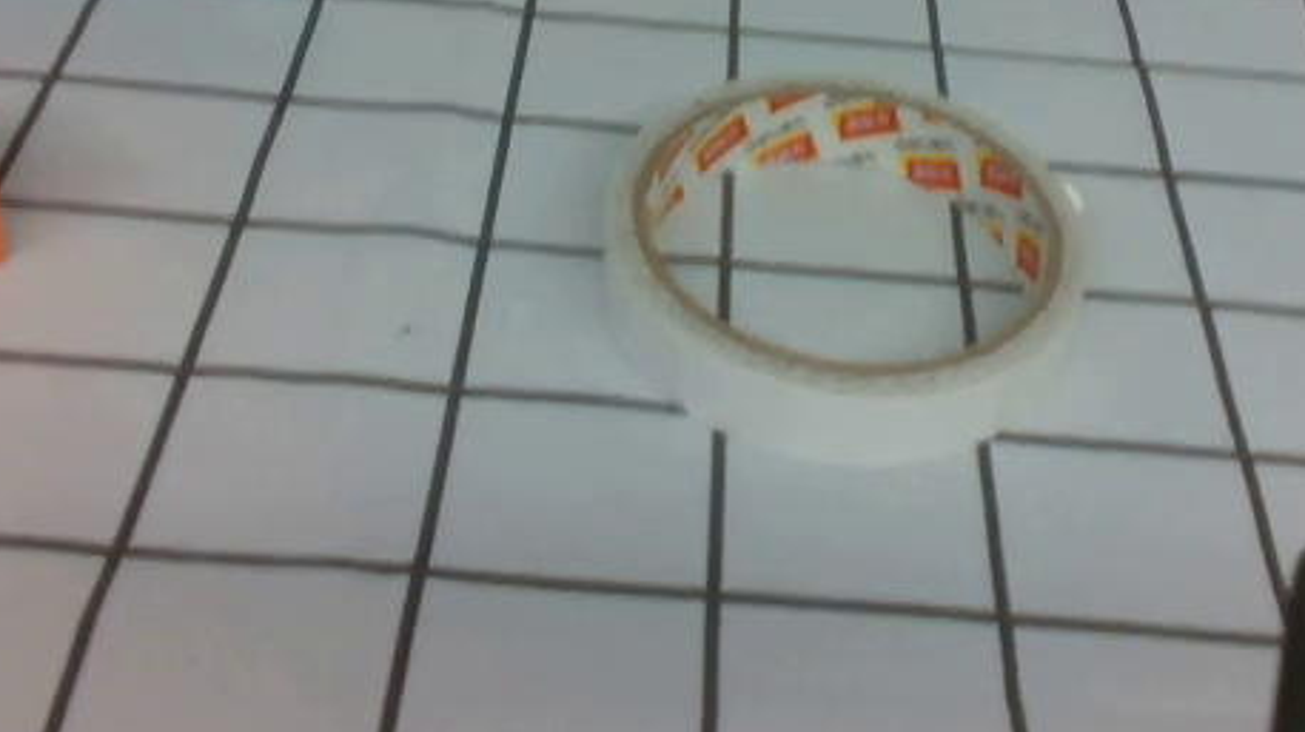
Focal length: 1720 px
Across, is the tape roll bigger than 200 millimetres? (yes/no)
No.

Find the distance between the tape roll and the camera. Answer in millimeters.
322 millimetres.

